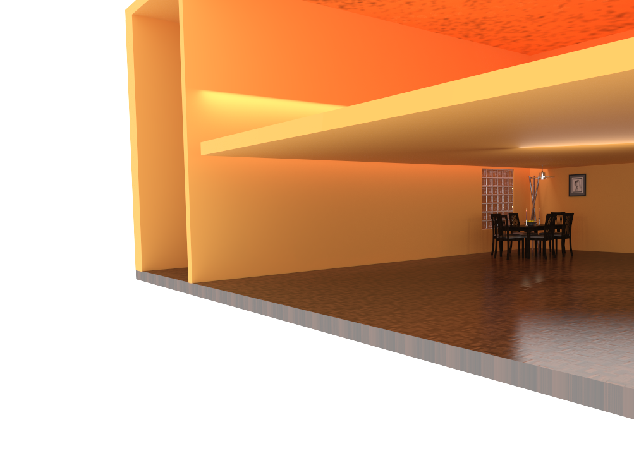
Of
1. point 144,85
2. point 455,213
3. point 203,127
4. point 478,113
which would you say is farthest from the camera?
point 455,213

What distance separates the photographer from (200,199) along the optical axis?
7.76 metres

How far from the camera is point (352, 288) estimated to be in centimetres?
688

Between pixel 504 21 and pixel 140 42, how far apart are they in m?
6.25

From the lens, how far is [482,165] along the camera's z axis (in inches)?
415

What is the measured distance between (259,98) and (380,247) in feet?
10.9

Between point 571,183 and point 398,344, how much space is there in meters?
8.66

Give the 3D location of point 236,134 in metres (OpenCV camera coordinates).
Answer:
(-0.93, -1.19, 6.48)

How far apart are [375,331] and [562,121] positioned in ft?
8.00

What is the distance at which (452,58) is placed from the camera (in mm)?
10713

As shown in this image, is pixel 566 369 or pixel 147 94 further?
pixel 147 94

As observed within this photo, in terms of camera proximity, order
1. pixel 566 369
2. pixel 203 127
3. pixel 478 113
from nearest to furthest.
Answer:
pixel 566 369, pixel 478 113, pixel 203 127

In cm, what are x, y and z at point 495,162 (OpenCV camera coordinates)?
(312, -130, 977)

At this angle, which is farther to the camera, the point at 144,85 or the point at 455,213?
the point at 455,213

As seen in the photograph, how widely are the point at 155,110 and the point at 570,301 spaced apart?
7012 mm

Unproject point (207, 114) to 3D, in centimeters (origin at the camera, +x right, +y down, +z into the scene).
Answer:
(-152, -170, 777)

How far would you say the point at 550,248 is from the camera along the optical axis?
11.3 metres

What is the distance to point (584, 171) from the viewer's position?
1135cm

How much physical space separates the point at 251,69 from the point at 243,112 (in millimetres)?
652

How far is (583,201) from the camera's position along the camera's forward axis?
11.4 metres

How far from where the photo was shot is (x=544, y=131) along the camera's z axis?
5.54 m

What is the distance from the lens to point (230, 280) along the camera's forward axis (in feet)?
25.9

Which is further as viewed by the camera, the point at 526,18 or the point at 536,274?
the point at 526,18
